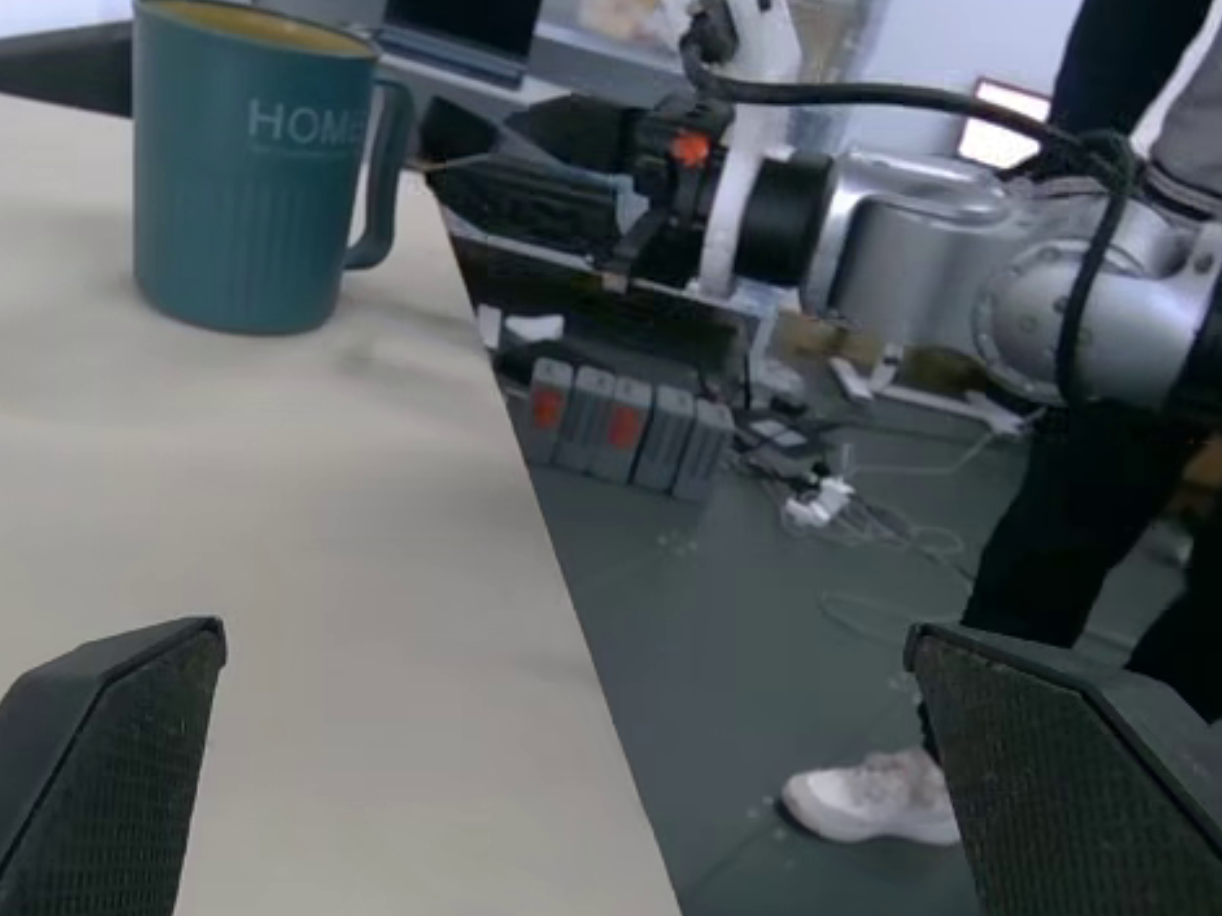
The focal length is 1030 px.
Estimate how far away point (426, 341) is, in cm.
41.8
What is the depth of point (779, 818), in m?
1.392
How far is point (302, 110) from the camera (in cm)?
34.4
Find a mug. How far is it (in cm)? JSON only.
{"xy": [247, 164], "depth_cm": 34.8}
